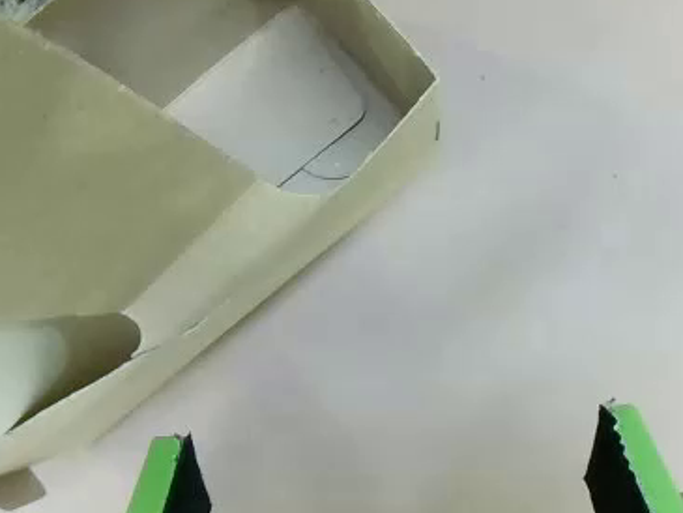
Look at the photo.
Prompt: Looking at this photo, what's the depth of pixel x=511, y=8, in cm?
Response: 24.3

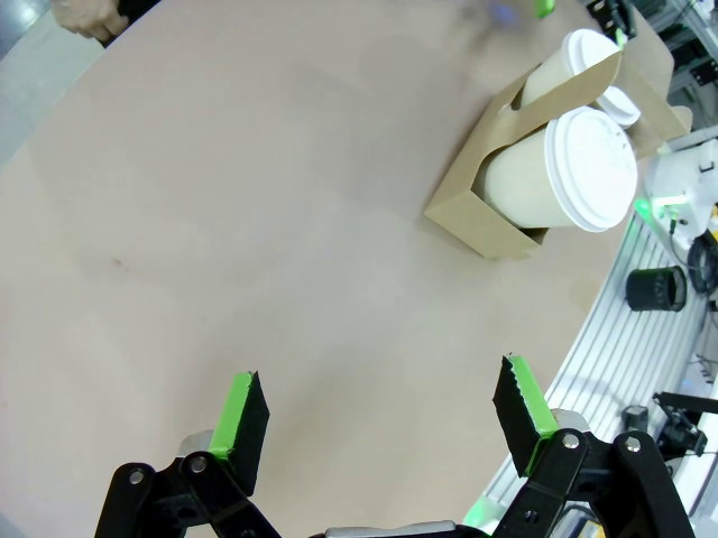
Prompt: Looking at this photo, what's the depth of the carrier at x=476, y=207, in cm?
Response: 32.5

